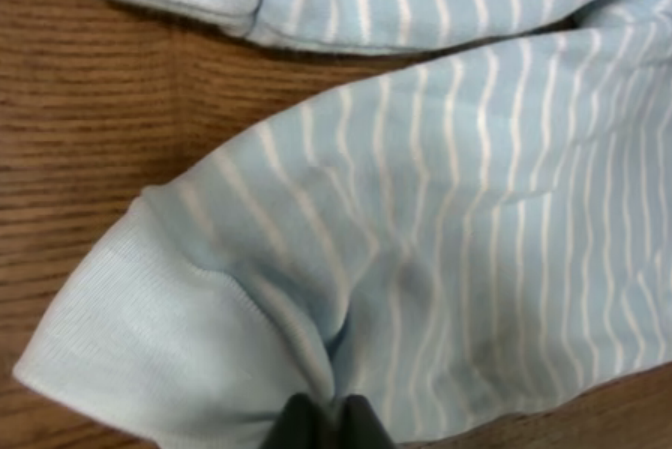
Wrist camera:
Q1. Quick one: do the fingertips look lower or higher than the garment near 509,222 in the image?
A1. lower

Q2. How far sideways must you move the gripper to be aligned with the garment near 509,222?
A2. 4.9 cm right

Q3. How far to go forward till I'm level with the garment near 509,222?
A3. 5.2 cm

